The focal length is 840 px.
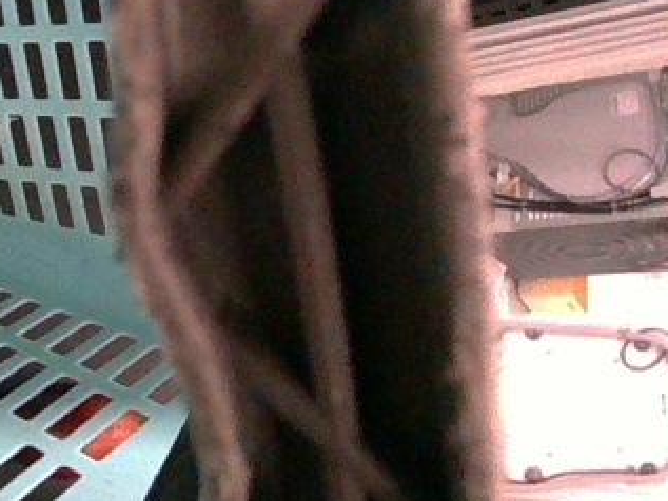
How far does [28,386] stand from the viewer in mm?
277

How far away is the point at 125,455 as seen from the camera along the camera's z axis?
252 mm

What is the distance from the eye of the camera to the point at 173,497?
0.082 m

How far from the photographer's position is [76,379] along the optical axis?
28.2 cm

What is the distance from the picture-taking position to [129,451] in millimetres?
253

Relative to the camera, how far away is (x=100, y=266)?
0.308 m

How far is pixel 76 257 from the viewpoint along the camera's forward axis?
12.34 inches

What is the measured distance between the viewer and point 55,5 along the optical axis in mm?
274

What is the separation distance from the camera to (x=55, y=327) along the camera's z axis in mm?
310
